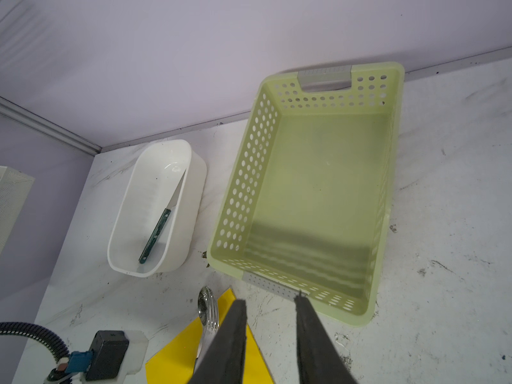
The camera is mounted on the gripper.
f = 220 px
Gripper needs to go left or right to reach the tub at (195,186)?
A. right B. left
B.
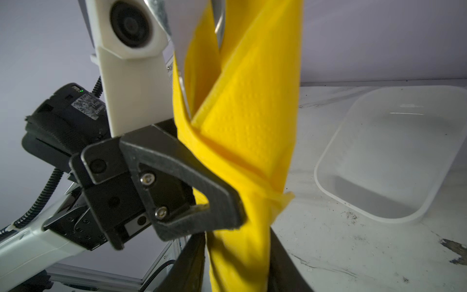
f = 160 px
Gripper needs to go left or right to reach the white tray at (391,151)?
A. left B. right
B.
